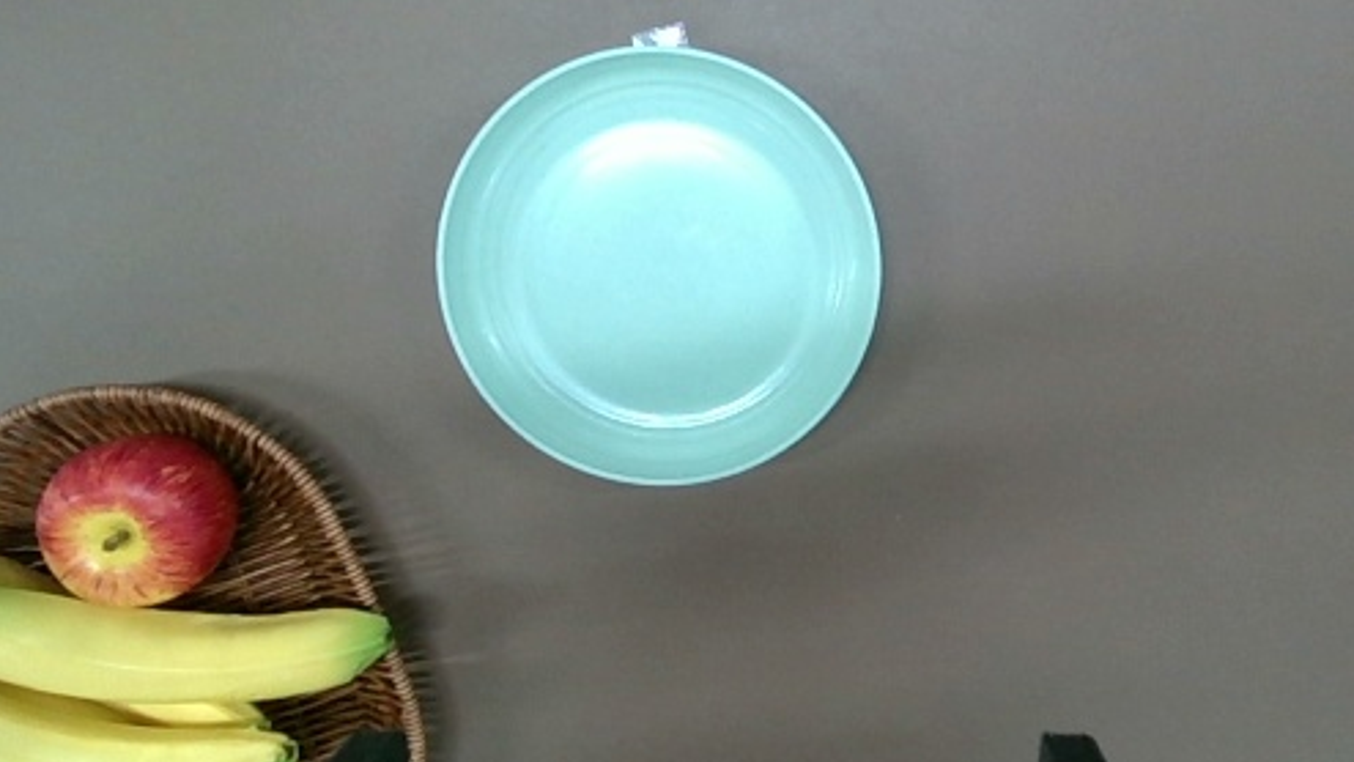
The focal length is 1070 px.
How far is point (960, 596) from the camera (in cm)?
52.9
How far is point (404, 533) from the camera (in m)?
0.520
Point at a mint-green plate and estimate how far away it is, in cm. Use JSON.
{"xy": [661, 267], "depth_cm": 49.2}
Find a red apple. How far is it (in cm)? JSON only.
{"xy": [138, 513], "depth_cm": 44.5}
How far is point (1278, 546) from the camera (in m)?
0.527
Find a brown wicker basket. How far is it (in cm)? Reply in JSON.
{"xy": [297, 560], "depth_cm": 51.0}
